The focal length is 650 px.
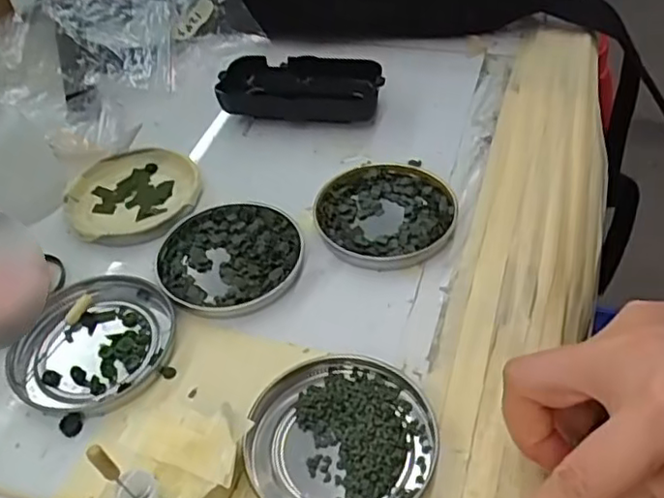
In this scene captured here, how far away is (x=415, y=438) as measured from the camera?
0.905 ft

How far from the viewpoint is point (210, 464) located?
238 mm

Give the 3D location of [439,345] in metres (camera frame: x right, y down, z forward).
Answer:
(0.051, 0.046, 0.308)

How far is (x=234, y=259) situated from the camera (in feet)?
1.17

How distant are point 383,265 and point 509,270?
64 mm

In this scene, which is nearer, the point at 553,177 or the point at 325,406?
the point at 325,406

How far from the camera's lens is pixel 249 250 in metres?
0.36

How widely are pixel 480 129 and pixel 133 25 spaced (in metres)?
0.28

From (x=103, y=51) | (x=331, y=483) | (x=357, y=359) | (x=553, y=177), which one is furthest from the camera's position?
(x=103, y=51)

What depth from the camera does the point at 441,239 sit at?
348 mm

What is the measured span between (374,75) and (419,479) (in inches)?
11.02

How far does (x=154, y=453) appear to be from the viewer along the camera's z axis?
244 millimetres

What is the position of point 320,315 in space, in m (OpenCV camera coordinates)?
(-0.006, 0.033, 0.326)

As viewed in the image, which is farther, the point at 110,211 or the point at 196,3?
the point at 196,3

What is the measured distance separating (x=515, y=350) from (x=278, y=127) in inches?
8.83

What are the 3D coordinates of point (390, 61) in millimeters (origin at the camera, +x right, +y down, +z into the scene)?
(44, -141, 485)

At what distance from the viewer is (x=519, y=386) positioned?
0.24 metres

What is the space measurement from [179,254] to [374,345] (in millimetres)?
123

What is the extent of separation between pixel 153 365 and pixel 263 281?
0.226 feet

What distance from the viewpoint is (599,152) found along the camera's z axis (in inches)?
15.80

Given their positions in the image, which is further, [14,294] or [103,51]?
[103,51]

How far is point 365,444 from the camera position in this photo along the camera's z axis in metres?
0.27

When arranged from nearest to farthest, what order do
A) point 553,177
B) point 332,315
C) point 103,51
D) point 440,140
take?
1. point 332,315
2. point 553,177
3. point 440,140
4. point 103,51
